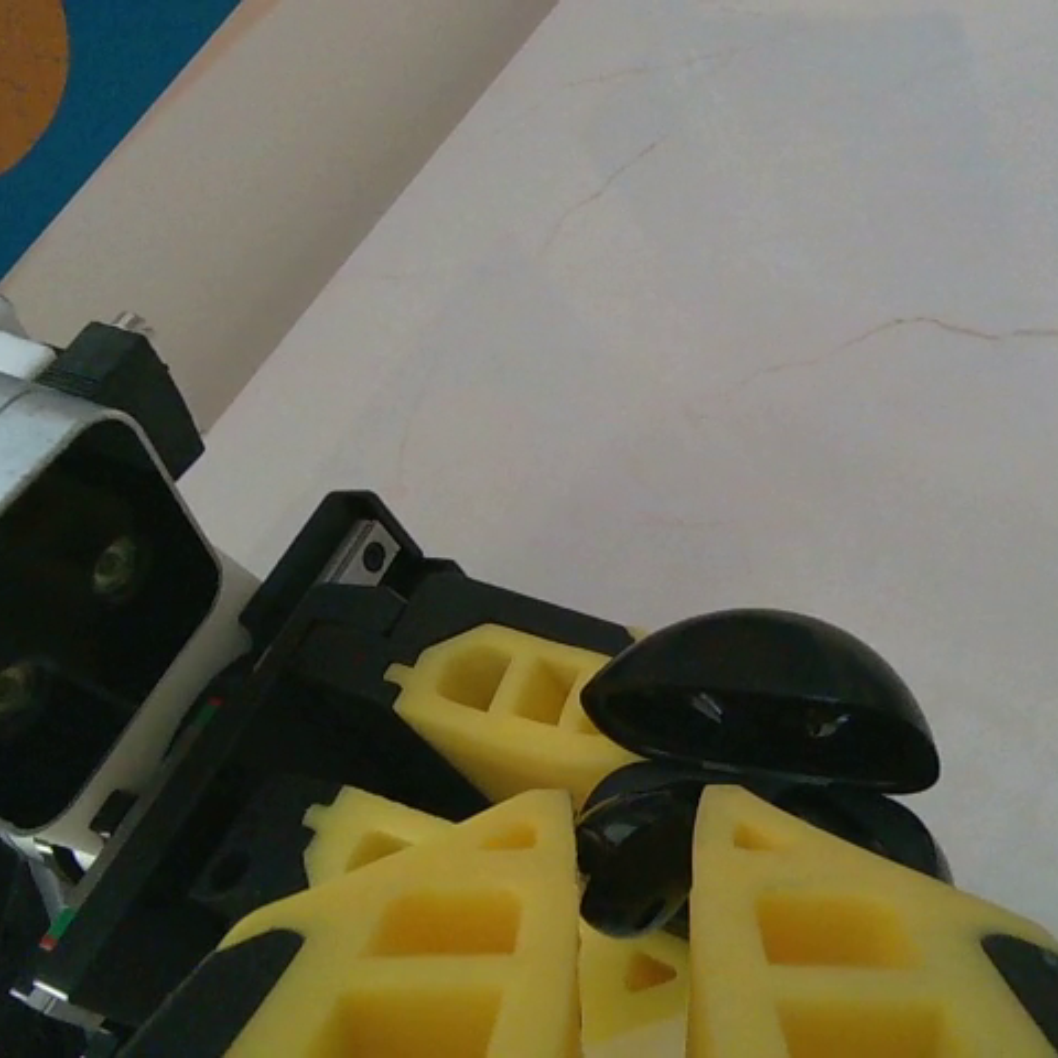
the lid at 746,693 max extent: 0.042m
